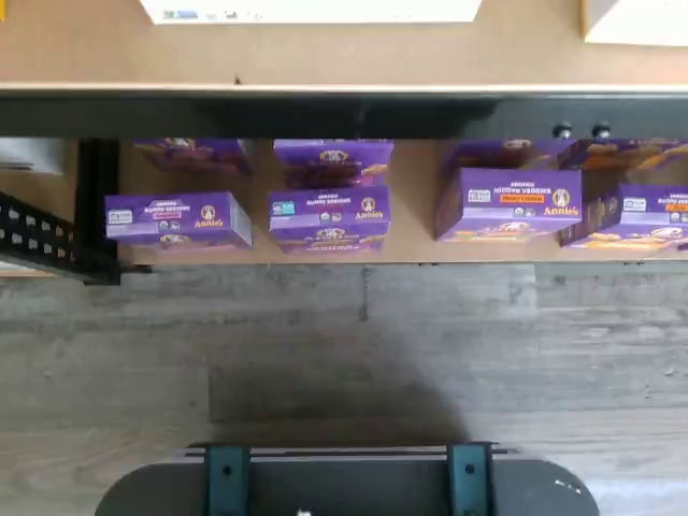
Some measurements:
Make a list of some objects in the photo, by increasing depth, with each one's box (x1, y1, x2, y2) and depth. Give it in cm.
1. black metal shelf frame: [0, 90, 688, 284], 71.1 cm
2. purple snack box: [105, 191, 252, 250], 73.7 cm
3. purple snack box: [270, 185, 390, 253], 73.8 cm
4. purple snack box: [435, 169, 582, 243], 74.1 cm
5. purple snack box: [560, 184, 688, 252], 74.6 cm
6. purple snack box: [274, 140, 393, 189], 81.9 cm
7. purple snack box: [442, 138, 575, 177], 83.9 cm
8. white box: [0, 138, 67, 175], 85.9 cm
9. purple snack box: [133, 138, 250, 176], 86.1 cm

